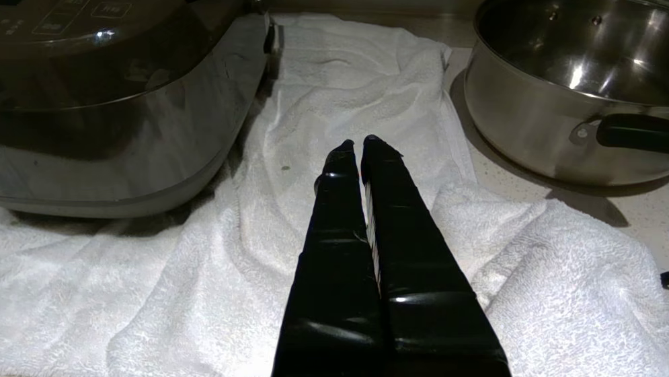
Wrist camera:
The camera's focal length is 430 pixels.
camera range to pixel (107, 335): 31.9 cm
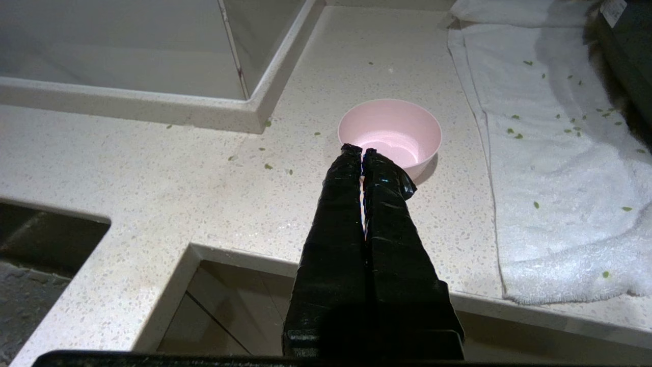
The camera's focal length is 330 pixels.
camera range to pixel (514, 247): 32.2 cm
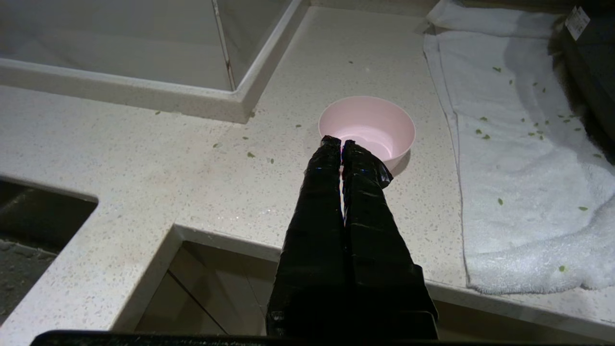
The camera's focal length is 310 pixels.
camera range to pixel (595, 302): 29.1 cm
